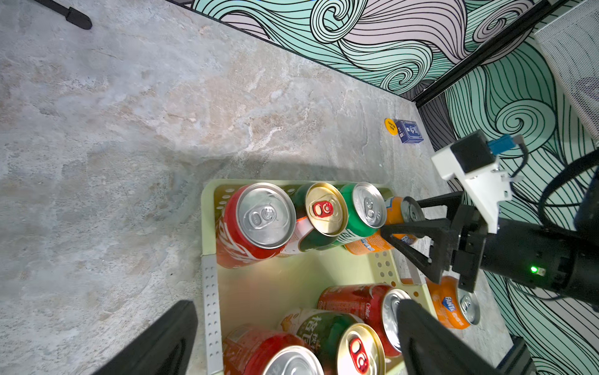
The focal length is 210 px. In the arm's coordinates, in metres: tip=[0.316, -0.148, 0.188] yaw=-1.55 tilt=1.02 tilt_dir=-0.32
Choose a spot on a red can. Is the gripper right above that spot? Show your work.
Red can: pixel (371, 301)
Spot straight below the gripper: (217, 306)
Gap right in the picture ≈ 0.133 m
Gap up in the picture ≈ 0.004 m
Picture right, in the arm's axes = (cos(yaw), sin(yaw)) = (cos(-1.55), sin(-1.55)) = (0.021, -1.000)
Picture up, in the arm's axes = (-sin(yaw), cos(yaw)) = (1.000, 0.021)
Move = gap right * picture right + gap up * picture up = 0.133 * (0.021, -1.000) + 0.004 * (1.000, 0.021) = (0.007, -0.133) m
New position = tip + move = (0.316, -0.148) + (0.007, -0.133) = (0.323, -0.281) m
Length of the move = sqrt(0.007^2 + (-0.133)^2) = 0.133 m
Lined up (within 0.02 m)? 0.133 >= 0.02, so no
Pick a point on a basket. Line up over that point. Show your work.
Basket: pixel (279, 284)
Spot straight below the gripper: (217, 306)
Gap right in the picture ≈ 0.076 m
Gap up in the picture ≈ 0.024 m
Picture right, in the arm's axes = (cos(yaw), sin(yaw)) = (cos(-1.55), sin(-1.55)) = (0.021, -1.000)
Picture up, in the arm's axes = (-sin(yaw), cos(yaw)) = (1.000, 0.021)
Move = gap right * picture right + gap up * picture up = 0.076 * (0.021, -1.000) + 0.024 * (1.000, 0.021) = (0.026, -0.075) m
New position = tip + move = (0.316, -0.148) + (0.026, -0.075) = (0.342, -0.223) m
Length of the move = sqrt(0.026^2 + (-0.075)^2) = 0.079 m
Lined up before moving (within 0.02 m)? 0.079 >= 0.02, so no
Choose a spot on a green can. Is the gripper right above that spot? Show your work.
Green can: pixel (344, 342)
Spot straight below the gripper: (217, 306)
Gap right in the picture ≈ 0.084 m
Gap up in the picture ≈ -0.025 m
Picture right, in the arm's axes = (cos(yaw), sin(yaw)) = (cos(-1.55), sin(-1.55)) = (0.021, -1.000)
Picture up, in the arm's axes = (-sin(yaw), cos(yaw)) = (1.000, 0.021)
Move = gap right * picture right + gap up * picture up = 0.084 * (0.021, -1.000) + (-0.025) * (1.000, 0.021) = (-0.023, -0.085) m
New position = tip + move = (0.316, -0.148) + (-0.023, -0.085) = (0.293, -0.233) m
Length of the move = sqrt((-0.023)^2 + (-0.085)^2) = 0.088 m
Lined up (within 0.02 m)? 0.088 >= 0.02, so no
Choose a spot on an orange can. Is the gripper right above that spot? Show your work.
Orange can: pixel (456, 302)
Spot straight below the gripper: (217, 306)
Gap right in the picture ≈ 0.288 m
Gap up in the picture ≈ 0.003 m
Picture right, in the arm's axes = (cos(yaw), sin(yaw)) = (cos(-1.55), sin(-1.55)) = (0.021, -1.000)
Picture up, in the arm's axes = (-sin(yaw), cos(yaw)) = (1.000, 0.021)
Move = gap right * picture right + gap up * picture up = 0.288 * (0.021, -1.000) + 0.003 * (1.000, 0.021) = (0.009, -0.288) m
New position = tip + move = (0.316, -0.148) + (0.009, -0.288) = (0.325, -0.436) m
Length of the move = sqrt(0.009^2 + (-0.288)^2) = 0.288 m
Lined up (within 0.02 m)? 0.288 >= 0.02, so no
